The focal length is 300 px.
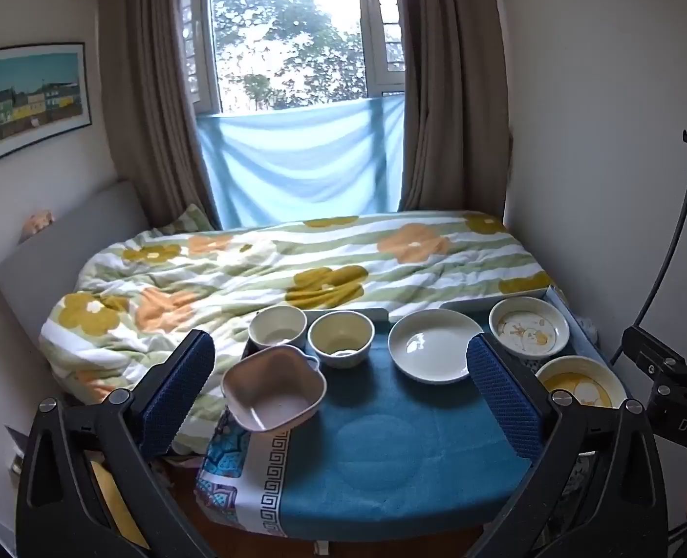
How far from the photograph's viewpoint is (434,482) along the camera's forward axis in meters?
0.321

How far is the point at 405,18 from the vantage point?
993mm

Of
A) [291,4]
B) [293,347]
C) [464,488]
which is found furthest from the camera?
[291,4]

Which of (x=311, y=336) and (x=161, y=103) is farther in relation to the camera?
(x=161, y=103)

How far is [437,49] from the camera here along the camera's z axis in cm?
104.0

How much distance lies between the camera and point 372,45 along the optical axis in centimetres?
121.8

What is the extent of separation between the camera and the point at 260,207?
1.682 m

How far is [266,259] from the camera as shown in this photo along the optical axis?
1182 mm

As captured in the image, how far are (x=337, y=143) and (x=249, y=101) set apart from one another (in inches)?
22.18

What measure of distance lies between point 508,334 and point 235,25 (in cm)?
186.5

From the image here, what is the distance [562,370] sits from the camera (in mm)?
398

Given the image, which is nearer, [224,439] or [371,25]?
[224,439]

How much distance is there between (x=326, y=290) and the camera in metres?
1.002

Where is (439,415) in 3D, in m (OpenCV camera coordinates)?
(0.146, 0.213, 0.412)

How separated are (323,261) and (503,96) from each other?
1183 millimetres

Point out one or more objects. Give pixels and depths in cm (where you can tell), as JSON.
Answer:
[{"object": "yellow duck plate", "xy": [579, 384], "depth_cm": 37.2}, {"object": "curtained window", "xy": [292, 35]}, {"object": "pink squarish bowl", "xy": [273, 388], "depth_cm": 47.9}, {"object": "white duck plate", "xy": [528, 332], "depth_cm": 50.6}, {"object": "flowered quilt", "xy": [292, 266], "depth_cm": 113.7}, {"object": "white bowl", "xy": [277, 327], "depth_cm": 57.7}]

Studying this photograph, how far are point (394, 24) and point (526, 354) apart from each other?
1.636 metres

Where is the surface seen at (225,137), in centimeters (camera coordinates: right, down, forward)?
(-66.4, -78.0, 145.2)
